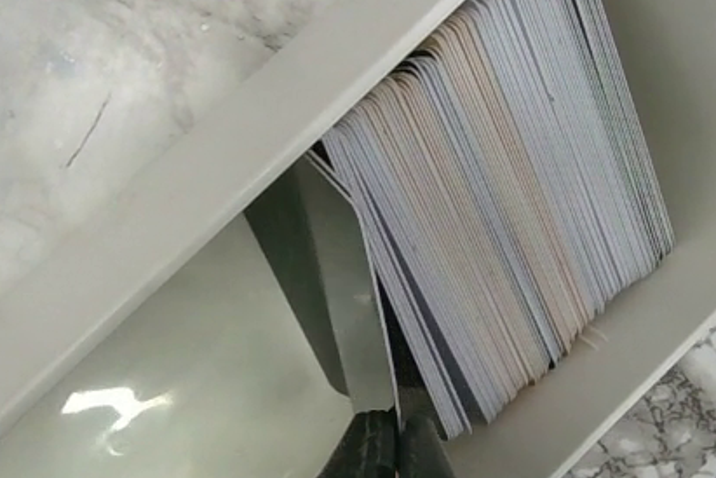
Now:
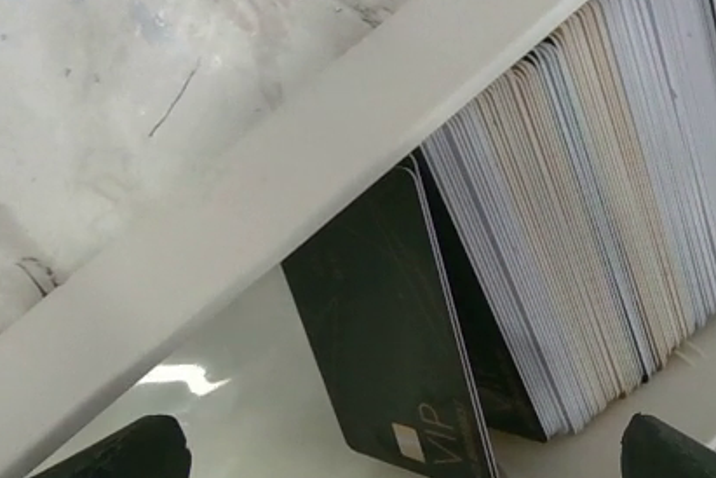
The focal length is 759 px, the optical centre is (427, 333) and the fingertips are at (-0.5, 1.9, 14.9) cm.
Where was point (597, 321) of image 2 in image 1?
[500, 313]
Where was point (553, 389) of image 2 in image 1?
[462, 383]
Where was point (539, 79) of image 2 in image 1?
[422, 91]
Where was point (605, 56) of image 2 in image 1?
[483, 67]
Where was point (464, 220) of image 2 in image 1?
[364, 226]
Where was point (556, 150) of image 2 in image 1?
[445, 156]
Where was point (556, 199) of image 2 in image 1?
[450, 201]
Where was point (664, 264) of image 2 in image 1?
[559, 256]
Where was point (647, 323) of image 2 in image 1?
[548, 312]
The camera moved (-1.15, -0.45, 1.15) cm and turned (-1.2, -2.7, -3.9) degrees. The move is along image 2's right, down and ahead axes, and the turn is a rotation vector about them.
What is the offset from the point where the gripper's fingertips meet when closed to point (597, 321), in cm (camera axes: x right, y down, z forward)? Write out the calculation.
Same point in image 1: (500, 313)
Lens distortion: small
Without the rotation = (500, 313) rotated by (1.2, 2.7, 3.9) degrees = (538, 303)
Parallax in x = 538 - 597 = -59 px
Pixels from centre = 538 - 427 = 111 px
Depth = (focal length * move right - pixels from centre * move ahead) / parallax = (759 * (-1.15) - 111 * 1.15) / (-59) = (-872.85 - 127.65) / (-59) = -1000.5 / (-59) = 17.0 cm
Right of the camera = (x - centre x) * depth / focal length = (597 - 427) * 17.0 / 759 = 3.8 cm
Down from the camera = (y - centre y) * depth / focal length = (321 - 333) * 17.0 / 759 = -0.3 cm
From the fingertips = (right, down, depth) - fingertips = (3.8, -0.3, 17.0) - (-0.5, 1.9, 14.9) = (4.3, -2.2, 2.1) cm
Is that point where the fingertips would close? no
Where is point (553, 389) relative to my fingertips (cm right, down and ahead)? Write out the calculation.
Same point in image 1: (462, 383)
Lens distortion: small
Without the rotation = (462, 383) rotated by (1.2, 2.7, 3.9) degrees = (495, 371)
Parallax in x = 495 - 553 = -58 px
Pixels from centre = 495 - 427 = 68 px
Depth = (focal length * move right - pixels from centre * move ahead) / parallax = (759 * (-1.15) - 68 * 1.15) / (-58) = (-872.85 - 78.2) / (-58) = -951.05 / (-58) = 16.4 cm
Right of the camera = (x - centre x) * depth / focal length = (553 - 427) * 16.4 / 759 = 2.7 cm
Down from the camera = (y - centre y) * depth / focal length = (389 - 333) * 16.4 / 759 = 1.2 cm
From the fingertips = (right, down, depth) - fingertips = (2.7, 1.2, 16.4) - (-0.5, 1.9, 14.9) = (3.2, -0.7, 1.5) cm
Is that point where the fingertips would close? maybe
